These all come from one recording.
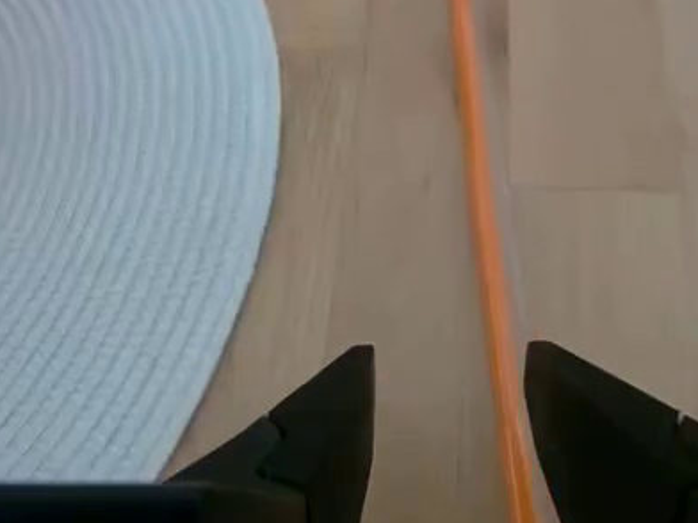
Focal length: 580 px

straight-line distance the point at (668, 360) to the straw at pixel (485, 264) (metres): 0.053
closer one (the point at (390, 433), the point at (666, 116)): point at (390, 433)
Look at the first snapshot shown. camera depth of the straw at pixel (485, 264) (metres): 0.158
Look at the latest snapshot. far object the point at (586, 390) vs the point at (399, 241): point at (399, 241)
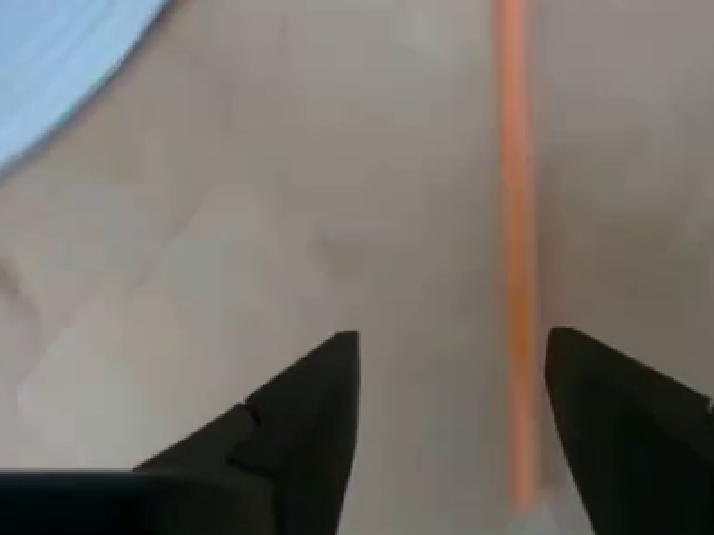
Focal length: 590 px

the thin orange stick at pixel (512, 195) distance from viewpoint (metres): 0.117
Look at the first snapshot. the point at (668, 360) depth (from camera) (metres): 0.141
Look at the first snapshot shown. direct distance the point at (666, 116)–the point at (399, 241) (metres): 0.091
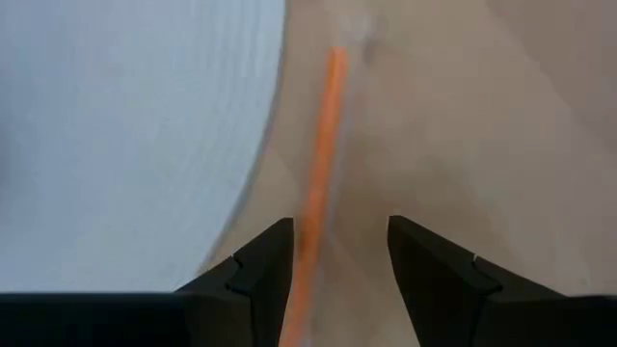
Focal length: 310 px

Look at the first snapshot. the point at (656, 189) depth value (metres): 0.160
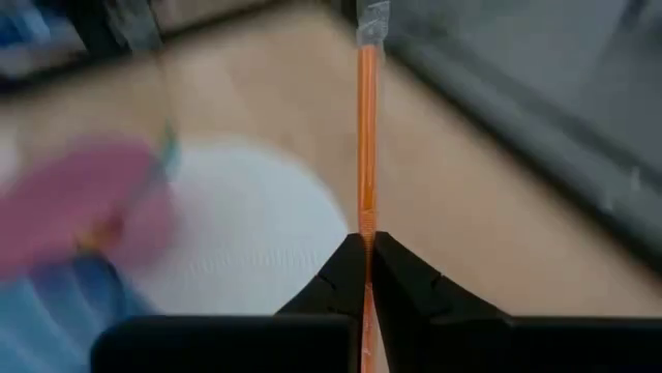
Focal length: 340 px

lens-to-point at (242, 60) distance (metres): 0.485
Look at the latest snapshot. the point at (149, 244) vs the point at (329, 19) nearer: point at (149, 244)
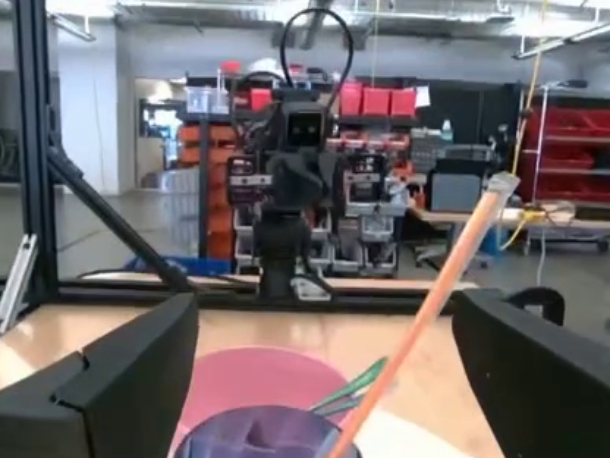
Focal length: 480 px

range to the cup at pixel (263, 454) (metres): 0.250
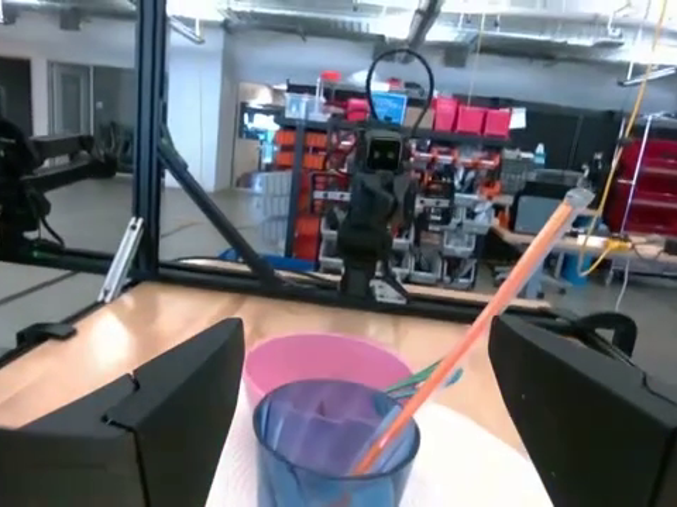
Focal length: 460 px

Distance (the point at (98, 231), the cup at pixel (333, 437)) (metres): 4.230
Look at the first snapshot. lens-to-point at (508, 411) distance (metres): 0.142
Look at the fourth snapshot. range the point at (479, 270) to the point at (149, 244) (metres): 0.284
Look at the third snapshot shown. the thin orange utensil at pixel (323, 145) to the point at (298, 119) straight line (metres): 0.014
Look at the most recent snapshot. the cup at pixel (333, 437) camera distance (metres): 0.279
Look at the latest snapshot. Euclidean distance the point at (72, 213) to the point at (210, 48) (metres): 2.229
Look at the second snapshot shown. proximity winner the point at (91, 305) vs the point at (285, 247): point at (285, 247)
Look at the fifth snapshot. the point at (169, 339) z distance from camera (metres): 0.083
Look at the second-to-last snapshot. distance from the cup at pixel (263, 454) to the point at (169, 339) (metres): 0.195
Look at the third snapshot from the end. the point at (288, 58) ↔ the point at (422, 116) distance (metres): 0.219
